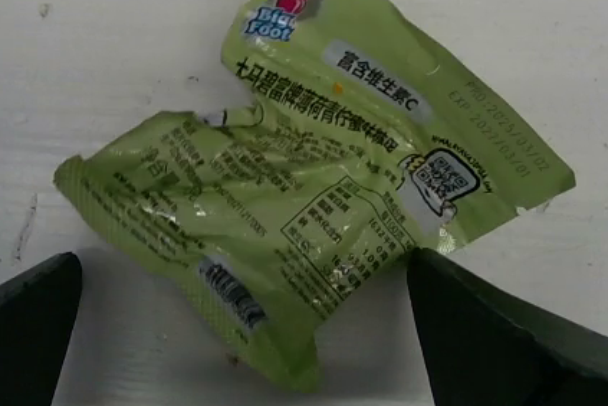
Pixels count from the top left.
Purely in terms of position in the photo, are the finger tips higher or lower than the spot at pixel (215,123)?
In the photo, the finger tips appear lower than the spot at pixel (215,123).

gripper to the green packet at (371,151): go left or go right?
I'd say right.

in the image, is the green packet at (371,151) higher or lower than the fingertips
The green packet at (371,151) is higher in the image.

